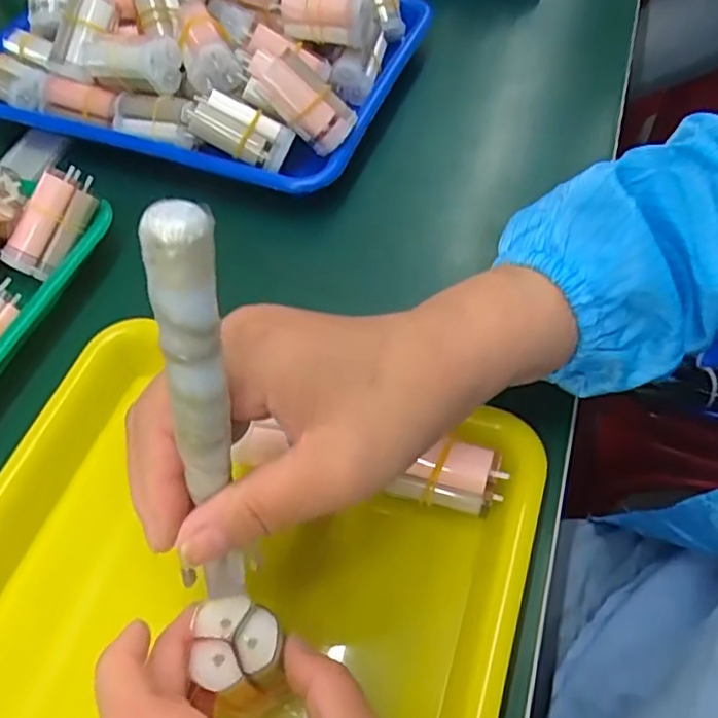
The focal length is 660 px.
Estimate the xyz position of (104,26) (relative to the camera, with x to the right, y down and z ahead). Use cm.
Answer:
(-19.2, -25.1, 49.5)

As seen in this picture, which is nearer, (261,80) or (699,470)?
(261,80)

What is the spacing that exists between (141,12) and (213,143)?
140mm

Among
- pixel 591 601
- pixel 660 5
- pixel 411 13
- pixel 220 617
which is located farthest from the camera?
pixel 660 5

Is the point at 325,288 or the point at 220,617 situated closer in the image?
the point at 220,617

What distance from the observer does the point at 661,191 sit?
27.7cm

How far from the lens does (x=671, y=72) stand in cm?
97.1

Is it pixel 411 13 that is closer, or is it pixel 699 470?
pixel 411 13

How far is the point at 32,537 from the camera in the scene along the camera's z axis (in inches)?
13.86

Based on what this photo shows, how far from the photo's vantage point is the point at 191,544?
212 mm

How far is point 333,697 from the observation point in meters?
0.22

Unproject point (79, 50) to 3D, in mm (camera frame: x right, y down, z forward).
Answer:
(-203, -224, 477)

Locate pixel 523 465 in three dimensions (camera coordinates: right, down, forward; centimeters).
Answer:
(8.0, 5.2, 32.0)

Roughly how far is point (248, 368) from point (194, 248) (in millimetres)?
56

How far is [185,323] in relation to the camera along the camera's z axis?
6.66 inches

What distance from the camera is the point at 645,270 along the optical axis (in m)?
0.26

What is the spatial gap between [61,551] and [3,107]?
0.34 meters

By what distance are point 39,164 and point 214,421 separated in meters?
0.41

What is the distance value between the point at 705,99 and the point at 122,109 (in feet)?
3.41

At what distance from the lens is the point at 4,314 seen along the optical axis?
38.0 centimetres

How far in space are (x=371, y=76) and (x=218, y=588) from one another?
1.329 ft

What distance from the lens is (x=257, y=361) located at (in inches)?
8.04

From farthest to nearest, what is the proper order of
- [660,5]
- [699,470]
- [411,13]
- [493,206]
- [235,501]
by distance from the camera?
[660,5] > [699,470] > [411,13] > [493,206] > [235,501]
